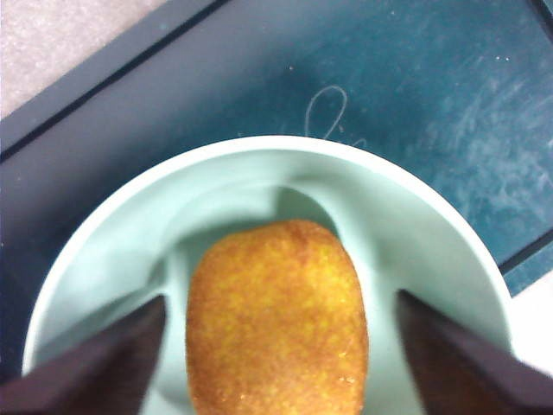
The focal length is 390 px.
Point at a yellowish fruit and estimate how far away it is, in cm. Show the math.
Pixel: (276, 319)
Edge pixels: (187, 316), (365, 316)
Size in pixels = 365 - 187 = 178 px
True size ~ 5.1 cm
Depth = focal length * true size / size in pixels = 390 * 5.1 / 178 = 11.2 cm
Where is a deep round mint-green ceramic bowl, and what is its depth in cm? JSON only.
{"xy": [436, 251], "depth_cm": 10.9}
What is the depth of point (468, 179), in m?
0.149
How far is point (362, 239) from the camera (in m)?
0.141
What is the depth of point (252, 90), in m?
0.146
